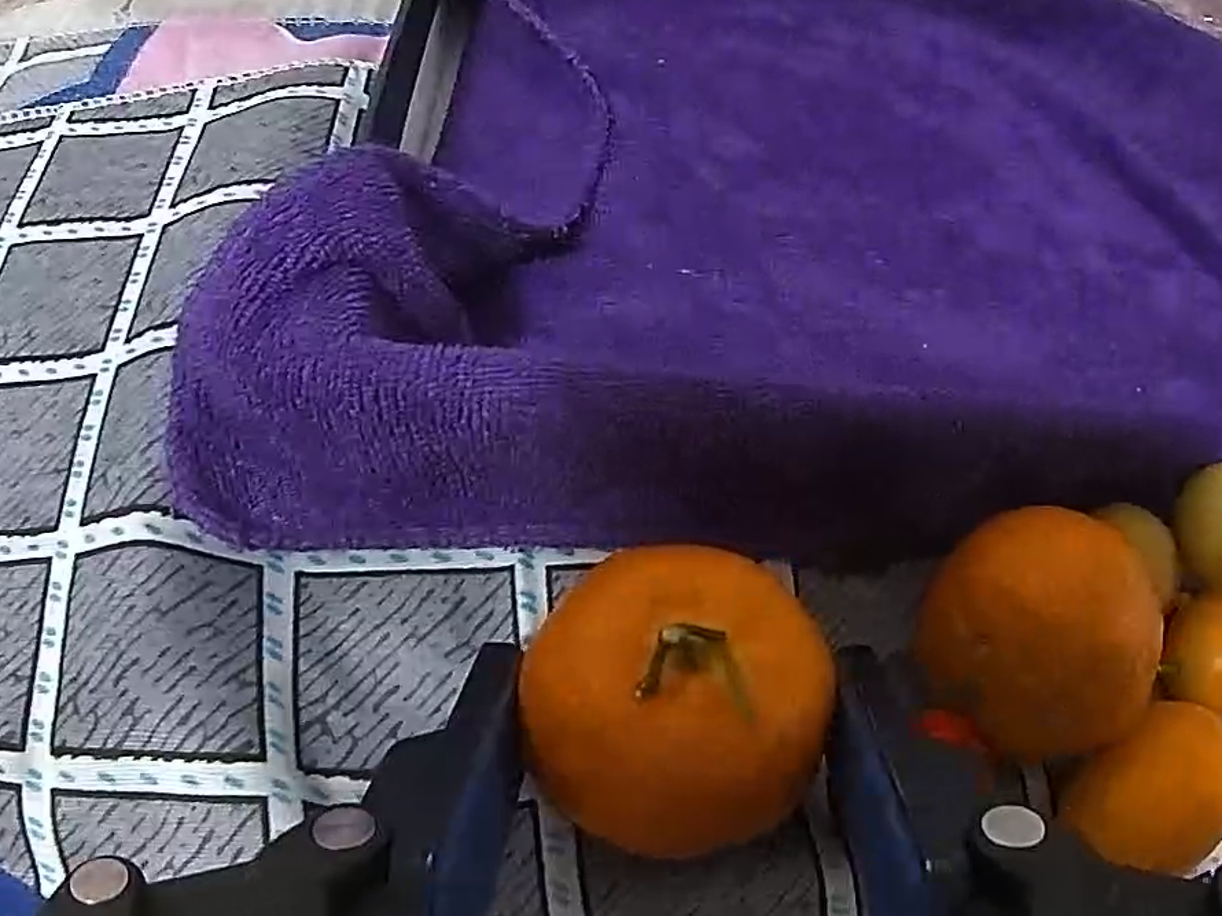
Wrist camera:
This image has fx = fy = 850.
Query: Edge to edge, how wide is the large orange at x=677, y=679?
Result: 3.8 cm
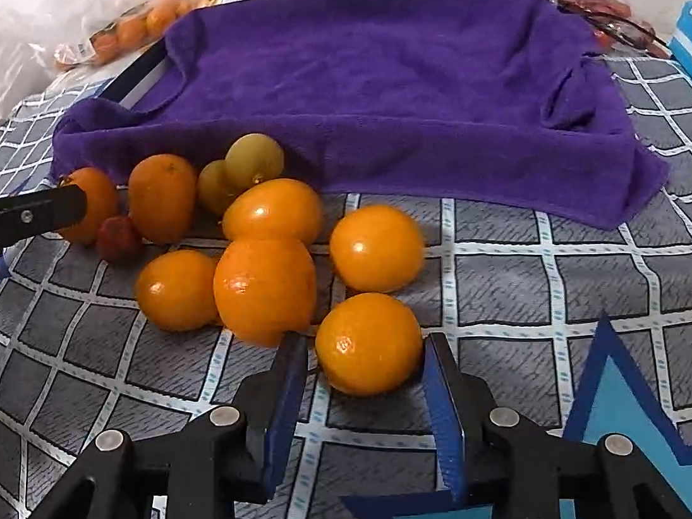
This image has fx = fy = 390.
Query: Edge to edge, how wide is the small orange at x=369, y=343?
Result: 3.0 cm
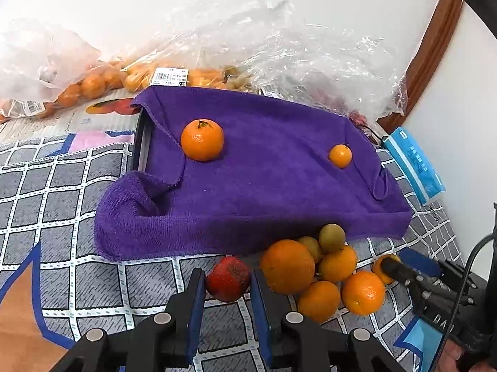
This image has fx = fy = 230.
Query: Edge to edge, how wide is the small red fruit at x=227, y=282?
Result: 2.0 cm
